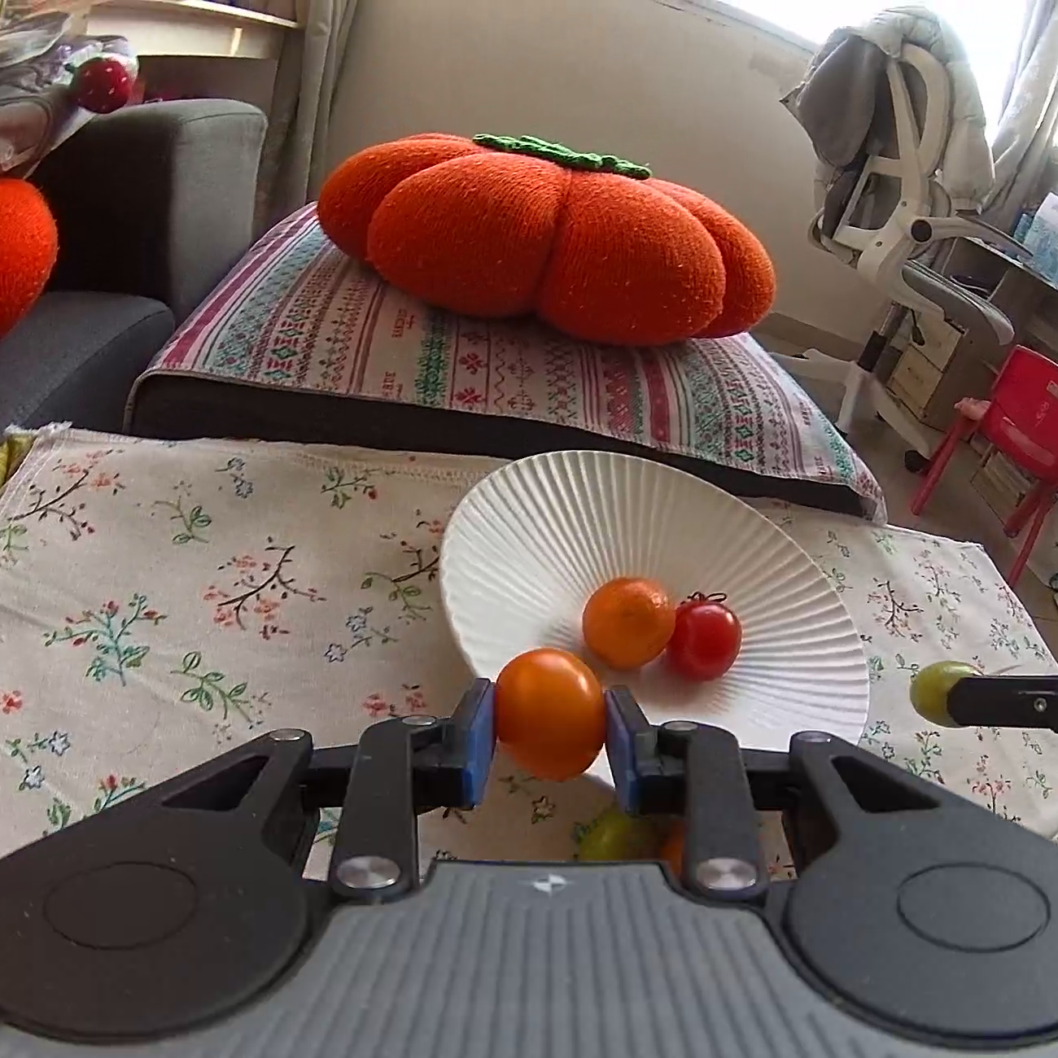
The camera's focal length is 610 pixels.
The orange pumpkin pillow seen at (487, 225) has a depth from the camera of 0.32 metres.
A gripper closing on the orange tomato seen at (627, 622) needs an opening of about 0.04 metres.
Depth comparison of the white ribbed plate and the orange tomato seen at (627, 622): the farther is the white ribbed plate.
